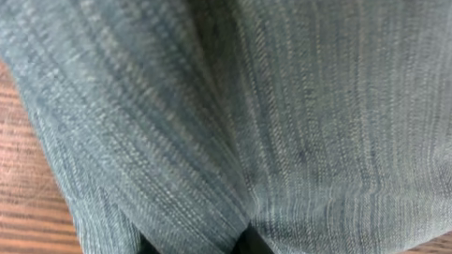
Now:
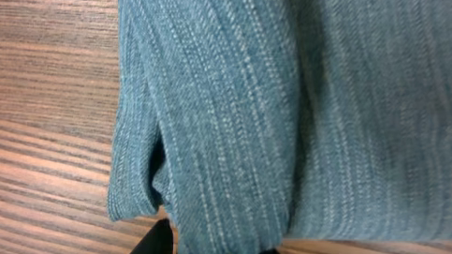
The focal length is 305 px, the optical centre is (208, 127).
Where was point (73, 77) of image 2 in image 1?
out of view
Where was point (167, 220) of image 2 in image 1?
on the gripper
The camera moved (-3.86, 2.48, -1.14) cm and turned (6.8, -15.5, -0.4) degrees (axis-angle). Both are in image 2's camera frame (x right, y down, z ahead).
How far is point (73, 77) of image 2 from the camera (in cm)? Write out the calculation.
In image 1: out of view, so can't triangulate
Estimated depth ≈ 13.0 cm
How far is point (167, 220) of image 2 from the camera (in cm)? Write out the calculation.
In image 1: it moves with the camera, so can't triangulate
Estimated depth ≈ 9.1 cm
